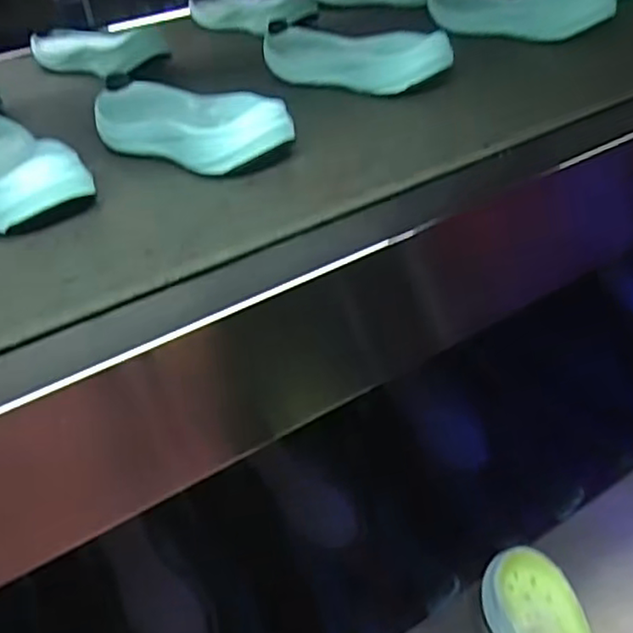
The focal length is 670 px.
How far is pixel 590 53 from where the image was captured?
0.710m

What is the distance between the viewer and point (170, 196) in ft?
1.518

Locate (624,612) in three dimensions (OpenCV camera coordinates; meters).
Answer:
(0.290, 0.279, 0.632)

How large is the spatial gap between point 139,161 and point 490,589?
481 mm

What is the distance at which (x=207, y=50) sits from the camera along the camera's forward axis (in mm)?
851

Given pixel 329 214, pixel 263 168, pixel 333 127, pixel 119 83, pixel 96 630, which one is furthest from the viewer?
pixel 96 630

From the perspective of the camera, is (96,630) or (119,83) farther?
(96,630)

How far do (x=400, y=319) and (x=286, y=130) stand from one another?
0.403 m

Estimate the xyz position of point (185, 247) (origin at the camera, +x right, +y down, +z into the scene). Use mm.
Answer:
(-78, -41, 399)

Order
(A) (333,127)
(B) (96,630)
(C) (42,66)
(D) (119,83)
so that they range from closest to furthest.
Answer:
(A) (333,127) < (D) (119,83) < (B) (96,630) < (C) (42,66)

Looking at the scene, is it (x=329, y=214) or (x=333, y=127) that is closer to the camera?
(x=329, y=214)

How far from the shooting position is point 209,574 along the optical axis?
716mm

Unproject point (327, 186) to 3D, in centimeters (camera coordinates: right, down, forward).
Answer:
(0.7, -8.6, 44.4)

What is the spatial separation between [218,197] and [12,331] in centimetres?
16.5

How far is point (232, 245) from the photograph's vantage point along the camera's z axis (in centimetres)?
39.5

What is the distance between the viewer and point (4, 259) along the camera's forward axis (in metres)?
0.411

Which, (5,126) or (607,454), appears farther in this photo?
(607,454)

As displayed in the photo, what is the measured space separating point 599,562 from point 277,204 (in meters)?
0.511

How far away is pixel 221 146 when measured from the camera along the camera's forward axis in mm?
473

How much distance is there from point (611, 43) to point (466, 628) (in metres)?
0.607

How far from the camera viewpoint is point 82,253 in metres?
0.404

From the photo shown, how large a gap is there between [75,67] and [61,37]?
10.9 cm

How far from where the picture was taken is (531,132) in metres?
0.492
